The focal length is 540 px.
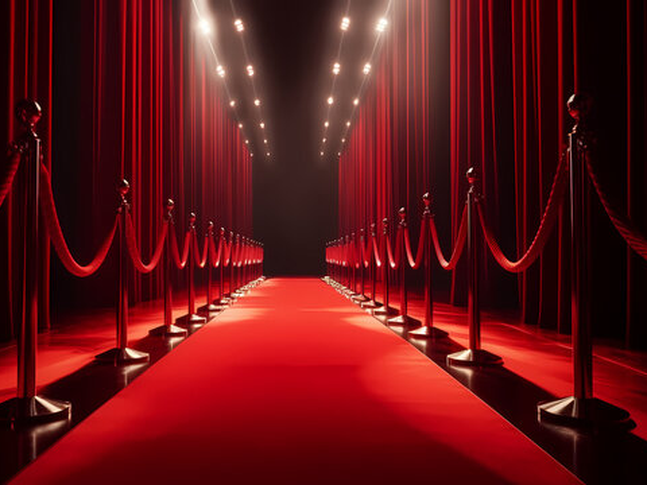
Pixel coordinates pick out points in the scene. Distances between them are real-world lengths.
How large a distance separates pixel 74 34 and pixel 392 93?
20.3 feet

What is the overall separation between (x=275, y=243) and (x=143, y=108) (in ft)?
45.5

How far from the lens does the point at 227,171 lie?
1546 cm

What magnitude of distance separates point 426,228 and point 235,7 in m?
7.71

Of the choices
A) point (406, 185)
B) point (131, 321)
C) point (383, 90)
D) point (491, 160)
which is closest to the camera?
point (131, 321)

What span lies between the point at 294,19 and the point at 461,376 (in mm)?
9461

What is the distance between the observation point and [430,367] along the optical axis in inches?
128

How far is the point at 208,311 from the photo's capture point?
6.21 metres

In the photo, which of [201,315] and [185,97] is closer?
[201,315]

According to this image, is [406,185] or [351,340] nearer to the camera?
[351,340]

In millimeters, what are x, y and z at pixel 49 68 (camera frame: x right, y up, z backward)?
(-2459, 1566, -4650)

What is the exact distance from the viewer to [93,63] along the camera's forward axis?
21.8 ft

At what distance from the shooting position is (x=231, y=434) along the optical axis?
6.41ft

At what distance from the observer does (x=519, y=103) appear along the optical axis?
17.5 ft

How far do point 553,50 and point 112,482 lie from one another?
4.75 m

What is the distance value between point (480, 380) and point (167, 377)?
1679mm

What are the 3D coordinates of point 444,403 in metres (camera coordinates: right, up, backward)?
(0.54, -0.73, -2.46)

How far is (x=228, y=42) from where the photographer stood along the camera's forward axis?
12054 mm

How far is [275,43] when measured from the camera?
11939mm

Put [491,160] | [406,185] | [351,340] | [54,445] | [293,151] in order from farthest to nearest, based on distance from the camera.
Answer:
[293,151]
[406,185]
[491,160]
[351,340]
[54,445]

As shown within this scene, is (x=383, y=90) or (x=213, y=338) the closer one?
(x=213, y=338)

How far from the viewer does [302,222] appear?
2127cm

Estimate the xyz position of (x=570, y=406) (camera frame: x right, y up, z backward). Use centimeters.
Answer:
(100, -66, -224)
